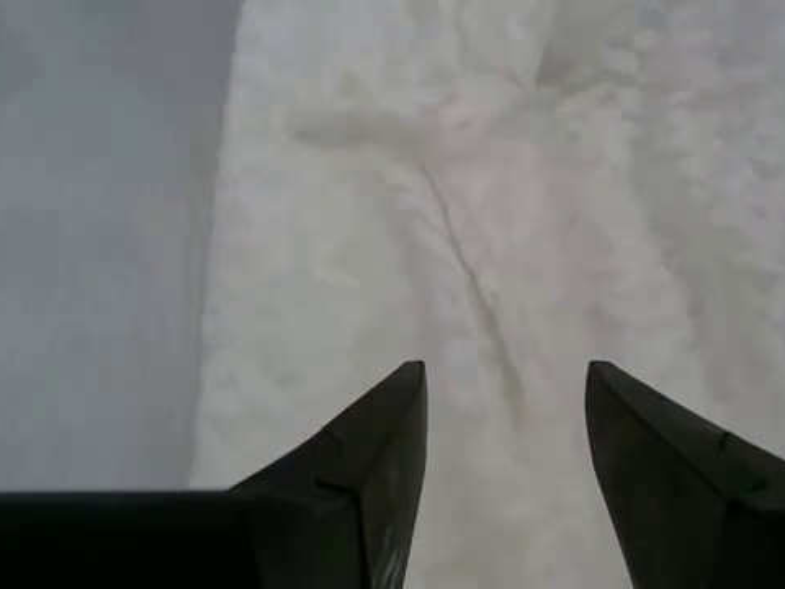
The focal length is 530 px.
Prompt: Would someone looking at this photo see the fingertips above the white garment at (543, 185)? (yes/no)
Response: No.

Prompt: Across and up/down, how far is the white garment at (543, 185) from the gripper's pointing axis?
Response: Right by 2.6 centimetres, then up by 2.1 centimetres.

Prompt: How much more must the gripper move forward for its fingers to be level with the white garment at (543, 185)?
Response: 13.2 centimetres.

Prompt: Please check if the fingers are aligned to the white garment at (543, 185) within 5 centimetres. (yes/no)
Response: Yes.

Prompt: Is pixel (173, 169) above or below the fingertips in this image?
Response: Above.

